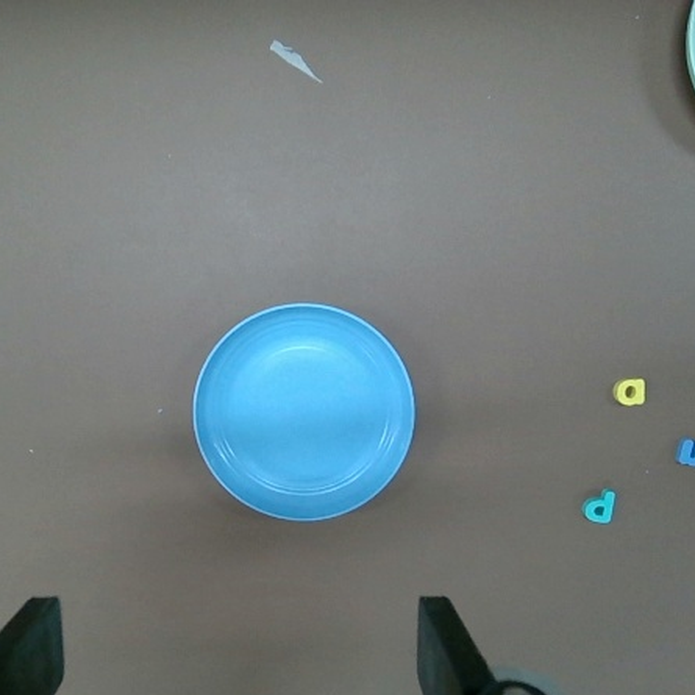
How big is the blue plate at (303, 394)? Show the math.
Real size: about 19.6 cm
Edges: (194, 411), (413, 411)
Apparent size = 413 - 194 = 219 px
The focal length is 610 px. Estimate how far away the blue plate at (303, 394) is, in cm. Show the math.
Distance = focal length * real size / apparent size = 610 * 19.6 / 219 = 54.6 cm
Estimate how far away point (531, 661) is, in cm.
59.4
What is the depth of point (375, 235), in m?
0.541
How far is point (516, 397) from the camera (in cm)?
55.9
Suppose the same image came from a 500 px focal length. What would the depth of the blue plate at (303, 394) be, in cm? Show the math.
Distance = focal length * real size / apparent size = 500 * 19.6 / 219 = 44.7 cm
